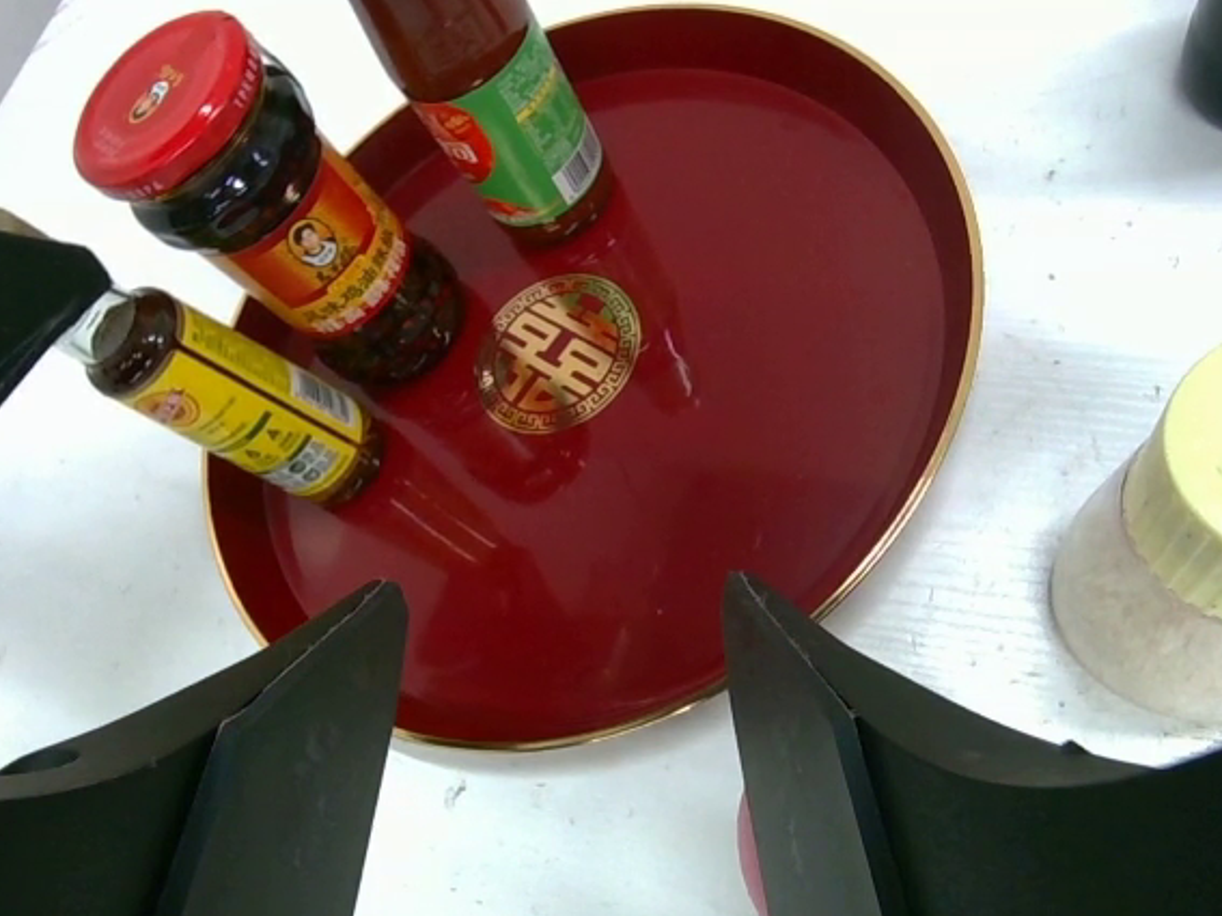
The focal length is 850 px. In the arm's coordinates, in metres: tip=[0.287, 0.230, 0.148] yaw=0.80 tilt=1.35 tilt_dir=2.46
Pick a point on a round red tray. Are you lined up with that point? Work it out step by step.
Round red tray: at (712, 386)
Where the gripper would land if lowered vertically: (736, 722)
Error right in the image ≈ 0.003 m
Error up in the image ≈ 0.113 m
Image right, in the arm's axes = (cos(yaw), sin(yaw)) = (cos(0.80), sin(0.80)) = (0.697, 0.717)
Image up, in the arm's axes = (-sin(yaw), cos(yaw)) = (-0.717, 0.697)
Move = error right * image right + error up * image up = 0.003 * (0.697, 0.717) + 0.113 * (-0.717, 0.697) = (-0.079, 0.081) m
New position = tip + move = (0.287, 0.230) + (-0.079, 0.081) = (0.208, 0.311) m
Length of the move = sqrt((-0.079)^2 + 0.081^2) = 0.113 m
Lined up (within 0.02 m)? 0.113 >= 0.02, so no
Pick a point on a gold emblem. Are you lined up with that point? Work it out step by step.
Gold emblem: at (559, 354)
Where the gripper would land if lowered vertically: (736, 722)
Error right in the image ≈ -0.054 m
Error up in the image ≈ 0.142 m
Image right, in the arm's axes = (cos(yaw), sin(yaw)) = (cos(0.80), sin(0.80)) = (0.697, 0.717)
Image up, in the arm's axes = (-sin(yaw), cos(yaw)) = (-0.717, 0.697)
Move = error right * image right + error up * image up = -0.054 * (0.697, 0.717) + 0.142 * (-0.717, 0.697) = (-0.139, 0.060) m
New position = tip + move = (0.287, 0.230) + (-0.139, 0.060) = (0.148, 0.290) m
Length of the move = sqrt((-0.139)^2 + 0.060^2) = 0.151 m
Lined up (within 0.02 m)? 0.151 >= 0.02, so no
